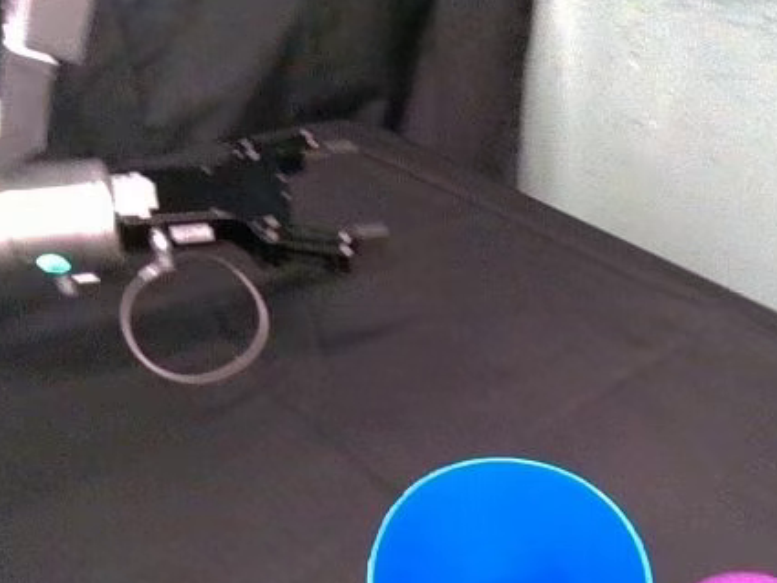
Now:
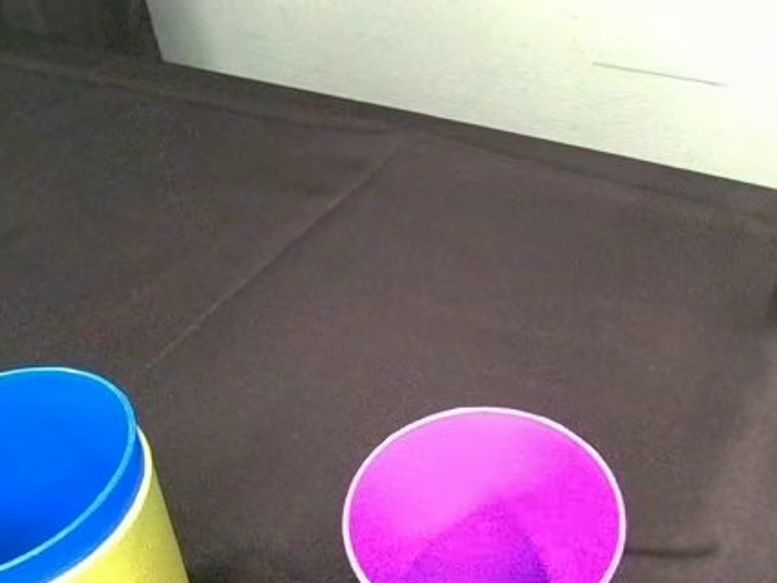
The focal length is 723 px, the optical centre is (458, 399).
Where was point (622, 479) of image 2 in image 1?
out of view
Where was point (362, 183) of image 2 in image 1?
[680, 346]
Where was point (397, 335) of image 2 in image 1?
[690, 487]
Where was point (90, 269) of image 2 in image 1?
[463, 364]
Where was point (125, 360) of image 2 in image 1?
[482, 445]
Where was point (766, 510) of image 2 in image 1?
out of view
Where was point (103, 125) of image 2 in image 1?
[481, 244]
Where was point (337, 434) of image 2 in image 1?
hidden
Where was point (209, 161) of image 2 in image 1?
[558, 296]
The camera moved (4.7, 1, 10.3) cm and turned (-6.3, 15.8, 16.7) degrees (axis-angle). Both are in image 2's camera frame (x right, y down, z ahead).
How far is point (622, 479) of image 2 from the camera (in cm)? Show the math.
Match in image 1: out of view, so can't triangulate
Depth ≈ 27.3 cm
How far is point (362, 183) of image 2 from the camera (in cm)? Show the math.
Match in image 1: (680, 346)
Lens distortion: small
With the camera's turn undone = (680, 346) rotated by (6.3, -15.8, -16.7) degrees = (443, 238)
Parallax in x = 443 − 362 = 81 px
Pixels from centre = 443 − 458 = -15 px
Depth = (focal length × move right − pixels from centre × move ahead) ÷ parallax = (723 × 4.7 − (-15) × 10.3) ÷ 81 = (3398.1 − (-154.5)) ÷ 81 = 3552.6 ÷ 81 = 43.9 cm
